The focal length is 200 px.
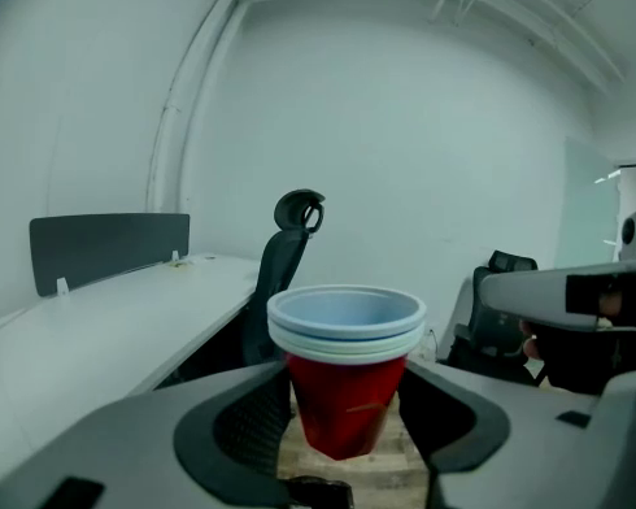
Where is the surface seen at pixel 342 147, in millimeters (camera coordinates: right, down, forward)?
(136, -676, 1158)

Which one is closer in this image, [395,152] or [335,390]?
[335,390]

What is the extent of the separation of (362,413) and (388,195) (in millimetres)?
1284

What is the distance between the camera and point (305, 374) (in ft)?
0.22

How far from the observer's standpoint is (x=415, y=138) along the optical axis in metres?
1.11

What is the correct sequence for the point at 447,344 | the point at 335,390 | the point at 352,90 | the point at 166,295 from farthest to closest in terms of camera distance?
the point at 447,344 > the point at 352,90 > the point at 166,295 > the point at 335,390

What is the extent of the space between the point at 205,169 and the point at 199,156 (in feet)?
0.33

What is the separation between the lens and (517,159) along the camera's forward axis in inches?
40.18

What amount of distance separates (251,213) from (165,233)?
1.666 feet

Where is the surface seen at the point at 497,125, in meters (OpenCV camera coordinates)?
(1.334, -1.047, 1.005)

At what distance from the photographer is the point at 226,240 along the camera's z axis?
1.26m

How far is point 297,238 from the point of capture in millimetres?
720

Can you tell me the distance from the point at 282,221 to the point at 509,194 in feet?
5.46

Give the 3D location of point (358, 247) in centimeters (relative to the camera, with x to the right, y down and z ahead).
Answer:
(26.4, -4.8, 125.7)

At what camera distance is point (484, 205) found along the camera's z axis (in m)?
1.12

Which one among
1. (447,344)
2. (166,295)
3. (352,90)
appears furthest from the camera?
(447,344)

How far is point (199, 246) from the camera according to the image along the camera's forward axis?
1.27 metres

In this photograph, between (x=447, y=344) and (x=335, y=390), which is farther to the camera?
(x=447, y=344)

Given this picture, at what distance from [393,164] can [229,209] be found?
3.571ft

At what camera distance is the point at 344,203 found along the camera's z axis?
47.90 inches

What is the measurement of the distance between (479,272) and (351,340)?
5.048ft

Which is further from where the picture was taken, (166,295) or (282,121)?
(282,121)

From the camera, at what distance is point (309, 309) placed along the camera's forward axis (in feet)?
0.33
